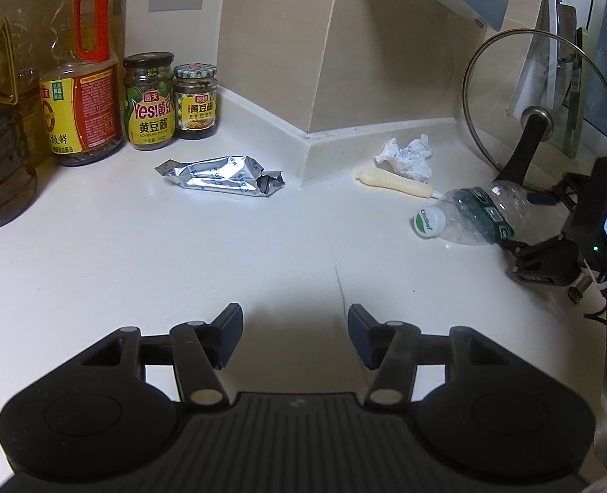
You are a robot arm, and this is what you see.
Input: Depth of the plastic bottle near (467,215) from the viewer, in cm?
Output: Approximately 35.1 centimeters.
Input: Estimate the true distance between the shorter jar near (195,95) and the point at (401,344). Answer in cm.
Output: Approximately 38.2 centimeters.
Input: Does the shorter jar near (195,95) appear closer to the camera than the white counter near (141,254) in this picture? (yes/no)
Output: No.
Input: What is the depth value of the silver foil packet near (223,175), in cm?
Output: Approximately 30.4 centimeters.
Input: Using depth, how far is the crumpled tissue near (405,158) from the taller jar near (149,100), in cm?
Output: Approximately 33.5 centimeters.
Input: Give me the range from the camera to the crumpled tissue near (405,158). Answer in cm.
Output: Approximately 37.9 centimeters.
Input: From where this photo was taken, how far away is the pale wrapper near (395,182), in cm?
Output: Approximately 37.2 centimeters.
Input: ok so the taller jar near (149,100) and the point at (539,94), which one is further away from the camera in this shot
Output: The point at (539,94).
